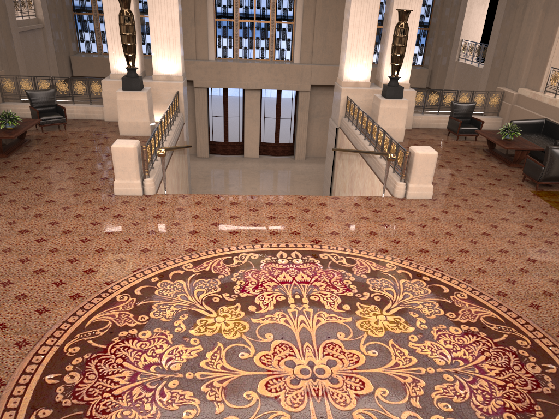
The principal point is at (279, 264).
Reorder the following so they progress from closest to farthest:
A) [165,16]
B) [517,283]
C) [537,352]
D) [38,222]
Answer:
[537,352], [517,283], [38,222], [165,16]

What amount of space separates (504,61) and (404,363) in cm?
1248

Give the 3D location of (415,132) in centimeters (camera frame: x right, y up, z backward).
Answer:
(350, 340, -1240)

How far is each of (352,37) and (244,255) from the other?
8.14 metres

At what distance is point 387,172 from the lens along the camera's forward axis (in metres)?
8.02

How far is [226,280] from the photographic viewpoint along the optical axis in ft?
18.6

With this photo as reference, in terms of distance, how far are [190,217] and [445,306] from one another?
3827 millimetres

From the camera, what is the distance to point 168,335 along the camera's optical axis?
471 cm

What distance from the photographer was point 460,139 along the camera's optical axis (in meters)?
12.0

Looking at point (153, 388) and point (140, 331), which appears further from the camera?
point (140, 331)

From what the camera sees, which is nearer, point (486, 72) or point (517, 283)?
point (517, 283)

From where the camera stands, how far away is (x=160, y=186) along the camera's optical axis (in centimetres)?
832

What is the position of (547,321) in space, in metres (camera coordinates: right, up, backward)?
(2.91, -0.61, -5.21)

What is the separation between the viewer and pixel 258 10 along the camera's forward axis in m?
17.9

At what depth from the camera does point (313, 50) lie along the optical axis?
59.3 feet

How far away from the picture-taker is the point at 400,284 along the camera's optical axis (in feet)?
18.9

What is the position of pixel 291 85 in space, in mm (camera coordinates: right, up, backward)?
(447, 6812, -18316)

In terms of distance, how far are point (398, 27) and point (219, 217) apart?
658cm

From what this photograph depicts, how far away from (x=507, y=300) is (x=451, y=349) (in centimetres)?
131

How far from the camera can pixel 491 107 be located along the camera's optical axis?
13.5 metres

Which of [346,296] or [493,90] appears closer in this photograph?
[346,296]

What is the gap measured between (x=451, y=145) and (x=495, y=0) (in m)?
10.9

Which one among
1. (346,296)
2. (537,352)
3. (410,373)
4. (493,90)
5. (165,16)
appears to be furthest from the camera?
(493,90)
